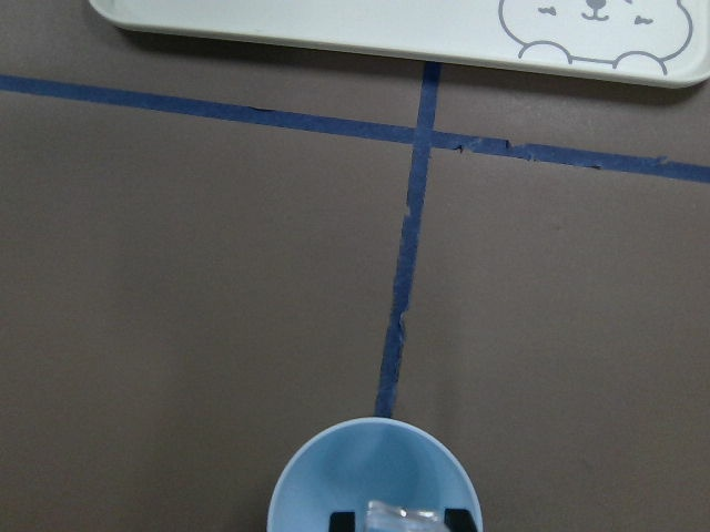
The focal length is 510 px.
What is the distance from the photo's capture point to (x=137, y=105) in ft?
0.996

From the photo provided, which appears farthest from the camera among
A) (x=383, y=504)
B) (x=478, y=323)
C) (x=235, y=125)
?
(x=235, y=125)

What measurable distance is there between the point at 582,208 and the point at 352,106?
5.61 inches

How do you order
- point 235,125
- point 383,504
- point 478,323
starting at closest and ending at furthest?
1. point 383,504
2. point 478,323
3. point 235,125

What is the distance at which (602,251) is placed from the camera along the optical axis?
28.0 centimetres

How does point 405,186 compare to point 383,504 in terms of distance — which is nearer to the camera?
point 383,504

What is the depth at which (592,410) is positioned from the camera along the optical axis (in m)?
0.266

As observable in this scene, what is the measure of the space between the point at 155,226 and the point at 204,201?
31mm

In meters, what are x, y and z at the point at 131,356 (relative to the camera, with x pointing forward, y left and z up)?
(0.279, 0.122, -0.050)

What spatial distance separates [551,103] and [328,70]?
131 millimetres

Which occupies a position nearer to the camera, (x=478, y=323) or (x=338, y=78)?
(x=478, y=323)

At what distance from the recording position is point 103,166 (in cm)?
29.8

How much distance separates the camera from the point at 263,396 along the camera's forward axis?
27.3 centimetres

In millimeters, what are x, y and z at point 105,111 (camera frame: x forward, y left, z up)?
(304, 148, 91)

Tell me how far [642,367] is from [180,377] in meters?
0.245

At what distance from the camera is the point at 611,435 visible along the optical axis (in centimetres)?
26.4

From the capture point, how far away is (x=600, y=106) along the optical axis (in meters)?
0.293

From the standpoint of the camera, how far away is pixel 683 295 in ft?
0.900

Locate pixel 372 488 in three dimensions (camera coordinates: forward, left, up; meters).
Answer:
(0.253, -0.008, -0.110)

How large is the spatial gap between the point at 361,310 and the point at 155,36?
0.683 ft

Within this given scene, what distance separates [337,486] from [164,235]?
0.537 ft

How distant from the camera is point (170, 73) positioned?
1.005ft

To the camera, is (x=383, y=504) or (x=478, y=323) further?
(x=478, y=323)
